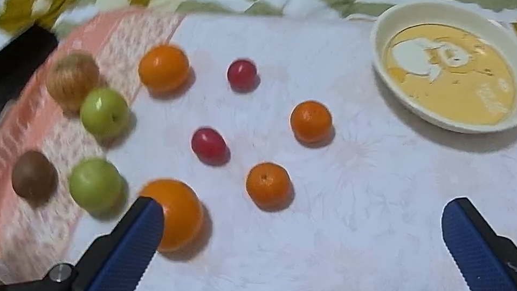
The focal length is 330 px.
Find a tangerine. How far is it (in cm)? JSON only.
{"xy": [268, 184], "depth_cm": 25.4}
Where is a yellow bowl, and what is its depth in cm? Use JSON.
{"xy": [454, 75], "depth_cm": 34.5}
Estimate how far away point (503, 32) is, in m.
0.353
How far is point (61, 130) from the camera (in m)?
0.325
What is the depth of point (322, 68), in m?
0.365
